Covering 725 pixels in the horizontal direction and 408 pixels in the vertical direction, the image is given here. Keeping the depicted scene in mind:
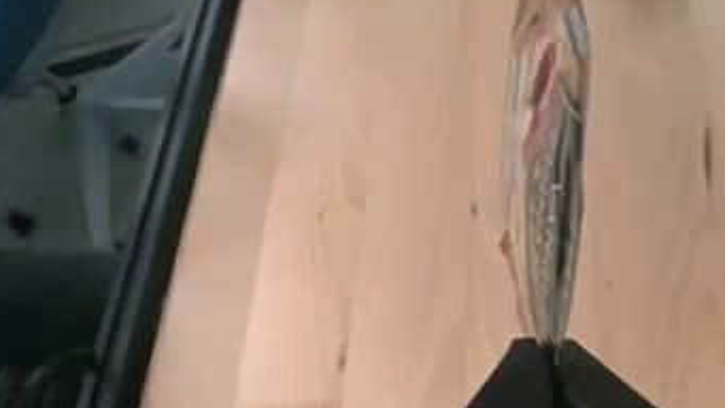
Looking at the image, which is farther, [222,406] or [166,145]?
[166,145]

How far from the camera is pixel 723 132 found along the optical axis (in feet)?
0.78

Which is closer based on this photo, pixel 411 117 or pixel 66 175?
pixel 411 117

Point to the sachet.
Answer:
(545, 315)

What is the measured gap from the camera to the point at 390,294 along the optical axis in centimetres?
26.5

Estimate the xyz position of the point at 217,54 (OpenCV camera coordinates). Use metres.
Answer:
(-0.074, -0.079, 0.397)

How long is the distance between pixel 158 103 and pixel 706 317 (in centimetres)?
150.3

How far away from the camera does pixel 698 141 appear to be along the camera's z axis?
0.24 m

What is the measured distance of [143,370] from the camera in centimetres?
30.7

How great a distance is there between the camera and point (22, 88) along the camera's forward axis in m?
1.32

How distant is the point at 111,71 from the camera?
1.71 meters

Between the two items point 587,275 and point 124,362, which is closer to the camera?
point 587,275

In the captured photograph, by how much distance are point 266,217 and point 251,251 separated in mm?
17

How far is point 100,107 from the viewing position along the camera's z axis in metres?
1.64

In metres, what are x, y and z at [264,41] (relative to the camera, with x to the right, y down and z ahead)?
(-0.048, -0.084, 0.384)

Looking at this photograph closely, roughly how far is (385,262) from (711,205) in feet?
0.41

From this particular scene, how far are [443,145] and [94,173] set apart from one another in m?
1.39

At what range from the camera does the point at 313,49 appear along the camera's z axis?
1.190ft
